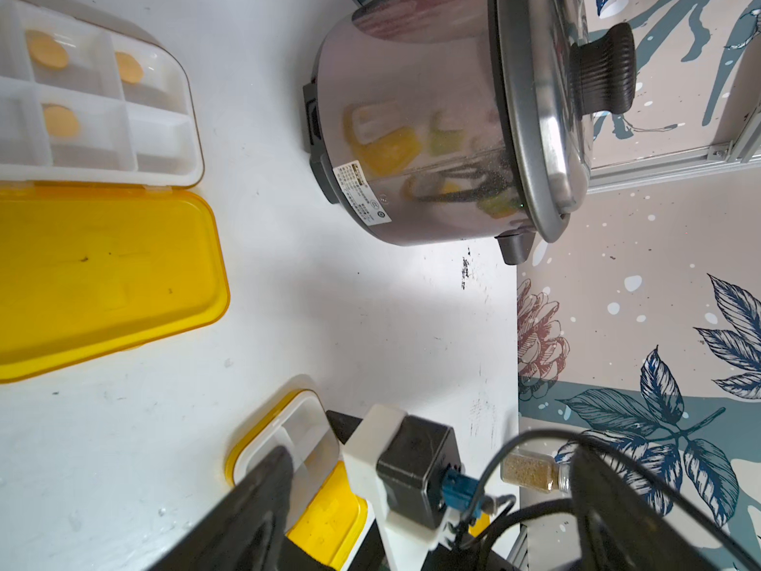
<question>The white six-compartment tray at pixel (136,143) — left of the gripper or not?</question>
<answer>yes</answer>
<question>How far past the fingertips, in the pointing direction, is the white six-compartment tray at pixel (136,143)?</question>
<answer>10.6 cm</answer>
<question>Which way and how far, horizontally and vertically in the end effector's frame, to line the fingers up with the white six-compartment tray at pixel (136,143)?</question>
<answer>14.2 cm left, then 6.8 cm up</answer>
